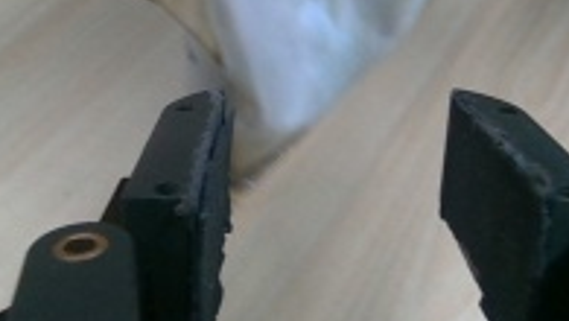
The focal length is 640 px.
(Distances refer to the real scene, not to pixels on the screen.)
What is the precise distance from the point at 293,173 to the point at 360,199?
0.022 m

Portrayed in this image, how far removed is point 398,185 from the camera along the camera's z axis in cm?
19.7

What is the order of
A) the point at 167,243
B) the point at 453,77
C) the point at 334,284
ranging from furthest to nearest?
the point at 453,77
the point at 334,284
the point at 167,243

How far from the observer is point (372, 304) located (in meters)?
0.176

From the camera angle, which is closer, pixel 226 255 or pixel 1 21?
pixel 226 255

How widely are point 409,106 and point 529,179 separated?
0.139m

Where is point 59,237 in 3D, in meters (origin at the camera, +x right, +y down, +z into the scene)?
(-0.025, 0.009, 0.073)

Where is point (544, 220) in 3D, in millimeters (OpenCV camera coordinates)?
(30, 7, 74)

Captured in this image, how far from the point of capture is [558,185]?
7.5 cm

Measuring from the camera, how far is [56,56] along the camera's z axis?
0.205m

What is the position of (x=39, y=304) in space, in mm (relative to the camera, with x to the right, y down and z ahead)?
(-24, 14, 63)

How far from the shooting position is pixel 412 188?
197 millimetres

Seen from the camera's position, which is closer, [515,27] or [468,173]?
[468,173]

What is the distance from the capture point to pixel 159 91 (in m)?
0.203

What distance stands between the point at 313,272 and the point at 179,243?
0.108m

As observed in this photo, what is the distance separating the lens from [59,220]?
177mm

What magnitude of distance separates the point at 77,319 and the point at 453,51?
7.70 inches

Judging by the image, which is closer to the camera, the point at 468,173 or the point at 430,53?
the point at 468,173

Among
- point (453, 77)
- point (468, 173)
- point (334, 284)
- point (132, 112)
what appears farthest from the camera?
point (453, 77)

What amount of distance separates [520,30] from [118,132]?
15.5 centimetres

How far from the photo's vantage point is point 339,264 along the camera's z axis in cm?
18.1

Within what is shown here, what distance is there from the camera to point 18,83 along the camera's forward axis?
0.198 meters

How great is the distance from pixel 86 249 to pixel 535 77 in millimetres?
197
